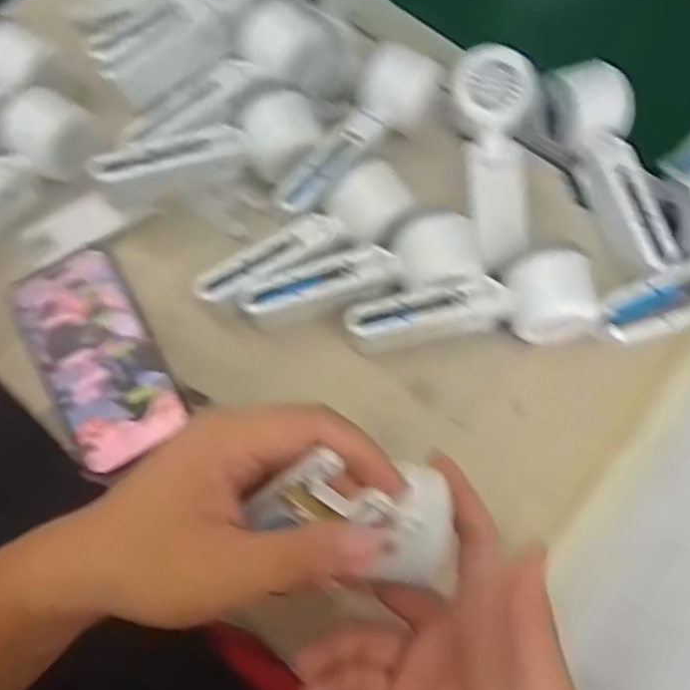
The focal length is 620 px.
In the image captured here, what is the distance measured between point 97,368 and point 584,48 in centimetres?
187.6

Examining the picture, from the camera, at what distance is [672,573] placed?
402mm

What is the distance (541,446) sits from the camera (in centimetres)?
43.2

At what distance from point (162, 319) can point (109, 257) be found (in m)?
0.06

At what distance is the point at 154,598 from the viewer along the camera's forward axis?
9.43 inches

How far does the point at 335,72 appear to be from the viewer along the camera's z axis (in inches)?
19.90

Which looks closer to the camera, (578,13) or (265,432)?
(265,432)

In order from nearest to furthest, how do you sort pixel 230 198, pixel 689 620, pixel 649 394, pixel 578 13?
pixel 689 620 < pixel 649 394 < pixel 230 198 < pixel 578 13

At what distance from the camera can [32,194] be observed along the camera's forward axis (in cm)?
48.0

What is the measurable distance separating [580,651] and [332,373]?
237mm

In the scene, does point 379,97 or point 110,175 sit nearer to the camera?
point 110,175

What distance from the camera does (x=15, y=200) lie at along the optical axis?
1.544ft

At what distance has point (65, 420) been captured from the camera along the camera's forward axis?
1.407 feet

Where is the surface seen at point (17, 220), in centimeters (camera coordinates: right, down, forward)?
(-25.5, -9.7, 48.3)

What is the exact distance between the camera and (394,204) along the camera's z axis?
0.44 meters

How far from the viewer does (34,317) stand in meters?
0.45

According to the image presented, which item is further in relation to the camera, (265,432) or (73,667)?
(73,667)

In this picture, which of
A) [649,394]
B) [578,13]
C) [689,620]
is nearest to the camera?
[689,620]

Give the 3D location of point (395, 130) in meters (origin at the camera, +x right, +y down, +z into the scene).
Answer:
(0.039, -0.166, 0.483)

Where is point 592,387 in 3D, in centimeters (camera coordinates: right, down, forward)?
(17.4, 3.0, 44.1)

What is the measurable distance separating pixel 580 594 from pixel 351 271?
257 millimetres

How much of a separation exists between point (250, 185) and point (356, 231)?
101mm

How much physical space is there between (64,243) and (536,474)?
0.38 meters
